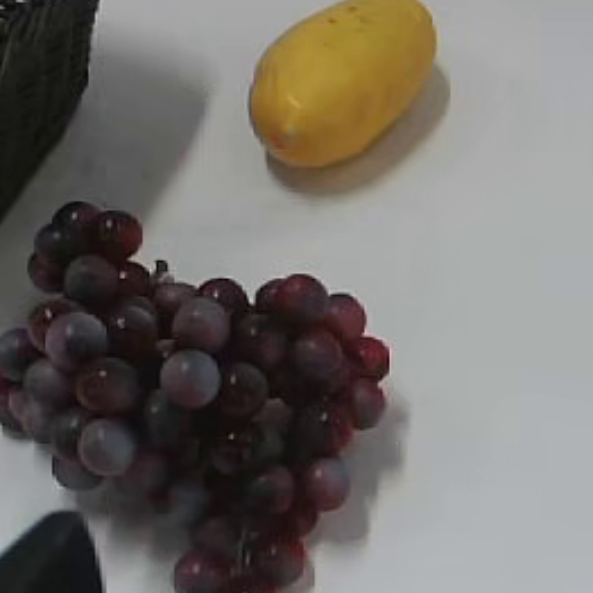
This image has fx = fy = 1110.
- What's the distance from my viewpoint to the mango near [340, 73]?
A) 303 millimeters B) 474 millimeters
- B) 474 millimeters
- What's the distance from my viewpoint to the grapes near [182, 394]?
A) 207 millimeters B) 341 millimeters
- B) 341 millimeters
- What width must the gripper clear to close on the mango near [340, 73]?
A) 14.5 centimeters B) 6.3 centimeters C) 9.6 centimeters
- B) 6.3 centimeters
